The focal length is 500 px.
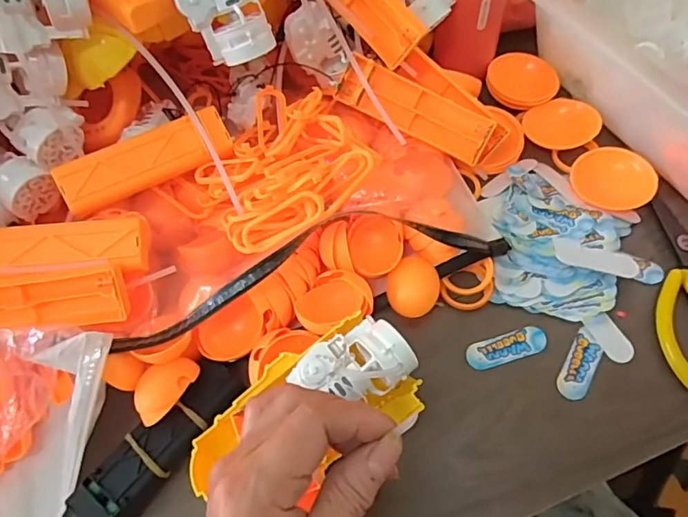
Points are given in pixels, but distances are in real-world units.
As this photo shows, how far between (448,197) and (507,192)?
50mm

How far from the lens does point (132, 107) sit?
0.355 meters

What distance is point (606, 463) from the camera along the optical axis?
28.4cm

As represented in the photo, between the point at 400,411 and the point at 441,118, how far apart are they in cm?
20.1

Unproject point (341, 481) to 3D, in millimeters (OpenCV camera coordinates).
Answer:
(-1, 88, 197)

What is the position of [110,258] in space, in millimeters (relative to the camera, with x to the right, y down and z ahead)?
(-138, 0, 295)

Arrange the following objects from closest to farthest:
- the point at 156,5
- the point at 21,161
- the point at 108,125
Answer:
1. the point at 156,5
2. the point at 21,161
3. the point at 108,125

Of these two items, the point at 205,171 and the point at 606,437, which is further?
the point at 205,171

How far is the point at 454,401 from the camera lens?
307 millimetres

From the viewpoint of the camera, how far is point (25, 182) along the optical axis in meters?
0.313

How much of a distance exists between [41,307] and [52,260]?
0.100 feet

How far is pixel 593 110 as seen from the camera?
0.375 meters

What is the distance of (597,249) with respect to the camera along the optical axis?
1.091ft

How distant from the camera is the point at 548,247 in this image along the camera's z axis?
1.104 ft

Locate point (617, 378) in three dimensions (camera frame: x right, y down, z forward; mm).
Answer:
(168, 74, 307)

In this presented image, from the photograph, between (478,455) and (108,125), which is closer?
(478,455)

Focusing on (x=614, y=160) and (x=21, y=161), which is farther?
(x=614, y=160)

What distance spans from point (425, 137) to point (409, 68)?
0.050 metres

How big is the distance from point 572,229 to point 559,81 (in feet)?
0.460

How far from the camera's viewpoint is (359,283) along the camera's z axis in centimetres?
31.9

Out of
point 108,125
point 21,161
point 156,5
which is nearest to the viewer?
point 156,5

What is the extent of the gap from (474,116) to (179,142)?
0.202 m

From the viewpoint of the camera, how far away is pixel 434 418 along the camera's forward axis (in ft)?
0.994
